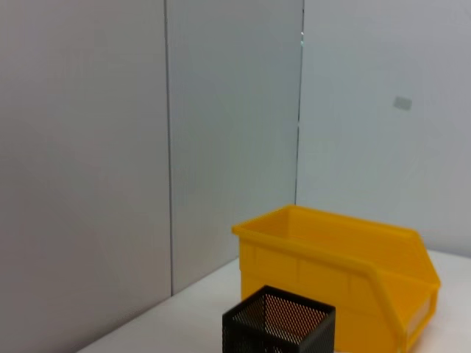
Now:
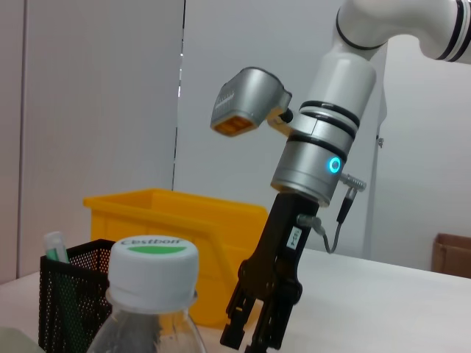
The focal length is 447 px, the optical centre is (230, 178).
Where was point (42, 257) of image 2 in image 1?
[223, 317]
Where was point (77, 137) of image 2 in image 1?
[214, 157]
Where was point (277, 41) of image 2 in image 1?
[409, 29]
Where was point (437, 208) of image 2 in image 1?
out of view
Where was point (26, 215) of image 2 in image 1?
[176, 237]
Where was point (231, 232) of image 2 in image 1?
[377, 255]
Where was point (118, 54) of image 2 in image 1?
[246, 66]
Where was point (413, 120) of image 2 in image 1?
out of view
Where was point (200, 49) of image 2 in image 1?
[322, 44]
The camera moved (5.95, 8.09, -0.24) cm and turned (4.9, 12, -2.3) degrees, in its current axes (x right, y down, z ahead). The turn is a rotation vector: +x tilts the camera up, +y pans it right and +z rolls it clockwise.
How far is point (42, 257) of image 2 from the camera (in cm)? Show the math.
Same point in image 1: (223, 317)
Lens distortion: small
With the camera's turn undone = (223, 317) rotated by (-4.9, -12, 2.3) degrees = (119, 362)
Shift in y = 362 - 257 = 105 px
Pixels from centre = 362 - 178 = 184 px
Depth = (focal length * move down - pixels from centre * move ahead) / shift = (447 * 8.09 - 184 * (-0.24)) / 105 = (3616.23 - (-44.16)) / 105 = 3660.39 / 105 = 34.9 cm
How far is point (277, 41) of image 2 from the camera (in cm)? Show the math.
Same point in image 1: (409, 29)
Lens distortion: small
With the camera's turn undone = (409, 29) rotated by (-4.9, -12, 2.3) degrees = (309, 83)
Shift in y = 83 - 41 = 42 px
Pixels from centre = 83 - 178 = -95 px
Depth = (focal length * move down - pixels from centre * move ahead) / shift = (447 * 8.09 - (-95) * (-0.24)) / 42 = (3616.23 - 22.8) / 42 = 3593.43 / 42 = 85.6 cm
